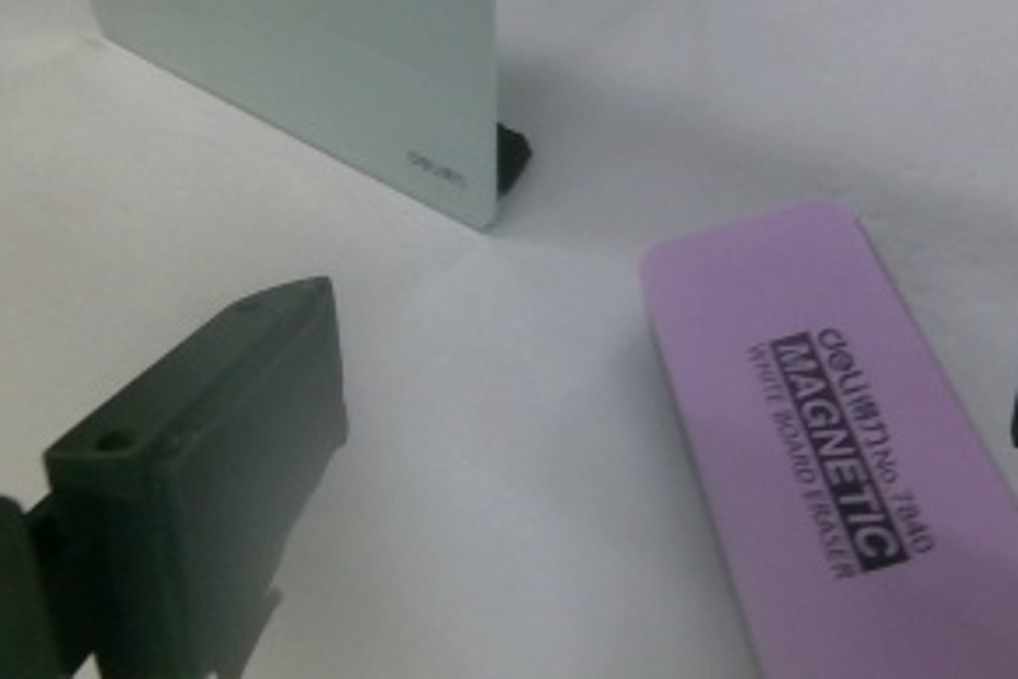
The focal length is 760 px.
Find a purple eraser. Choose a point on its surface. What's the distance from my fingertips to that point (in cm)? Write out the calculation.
Where the fingertips would meet: pixel (667, 316), depth ≈ 11.2 cm
Purple eraser: pixel (893, 575), depth ≈ 12.4 cm
Forward = object depth - fingertip depth = 12.4 - 11.2 = 1.2 cm
Right of the fingertips ≈ 3.8 cm
Down from the fingertips ≈ 4.3 cm
Distance = √(forward² + right² + down²) = √(1.2² + 3.8² + 4.3²) = 5.9 cm
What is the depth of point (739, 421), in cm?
14.3
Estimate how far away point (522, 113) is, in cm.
24.4
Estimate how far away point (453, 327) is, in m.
0.200
